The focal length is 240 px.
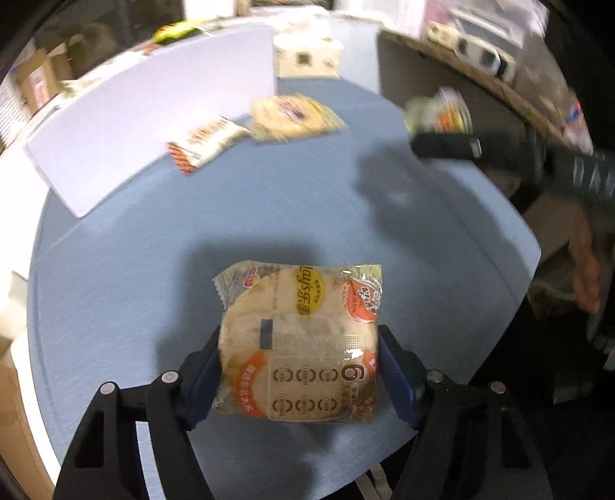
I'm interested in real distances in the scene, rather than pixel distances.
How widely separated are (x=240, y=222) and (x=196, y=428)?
145 millimetres

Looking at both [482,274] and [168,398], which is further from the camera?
[482,274]

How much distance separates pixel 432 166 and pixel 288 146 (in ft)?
0.519

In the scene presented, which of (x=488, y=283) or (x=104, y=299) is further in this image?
(x=488, y=283)

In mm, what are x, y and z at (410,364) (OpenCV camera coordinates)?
(42, 38, 80)

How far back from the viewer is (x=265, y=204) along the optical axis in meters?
0.179

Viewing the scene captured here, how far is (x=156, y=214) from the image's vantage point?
172 millimetres

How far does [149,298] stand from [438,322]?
202 millimetres

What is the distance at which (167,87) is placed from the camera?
5.99 inches

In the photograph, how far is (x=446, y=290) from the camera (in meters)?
0.152

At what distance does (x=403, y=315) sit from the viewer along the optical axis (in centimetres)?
14.3

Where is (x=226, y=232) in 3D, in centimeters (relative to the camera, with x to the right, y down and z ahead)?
(-5.5, -2.5, 16.6)

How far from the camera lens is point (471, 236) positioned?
17.7 centimetres

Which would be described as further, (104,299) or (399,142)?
(399,142)

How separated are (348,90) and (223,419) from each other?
1.433 feet

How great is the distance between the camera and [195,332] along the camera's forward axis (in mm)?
132

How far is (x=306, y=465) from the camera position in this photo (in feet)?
0.325
